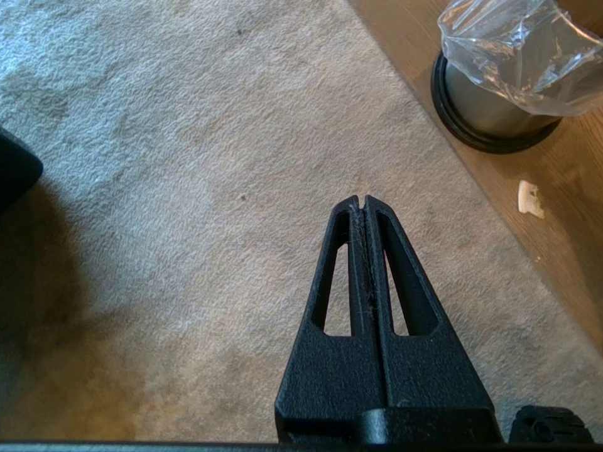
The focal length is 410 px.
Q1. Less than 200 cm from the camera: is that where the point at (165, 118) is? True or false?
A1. true

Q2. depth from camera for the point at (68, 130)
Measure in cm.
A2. about 70.3 cm

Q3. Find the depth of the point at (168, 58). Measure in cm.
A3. about 71.3 cm

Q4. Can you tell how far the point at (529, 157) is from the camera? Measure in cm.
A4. about 67.7 cm

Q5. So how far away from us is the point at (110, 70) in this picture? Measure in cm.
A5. about 71.3 cm

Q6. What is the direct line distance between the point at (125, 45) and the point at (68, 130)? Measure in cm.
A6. about 17.4 cm

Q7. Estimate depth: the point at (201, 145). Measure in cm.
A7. about 69.2 cm

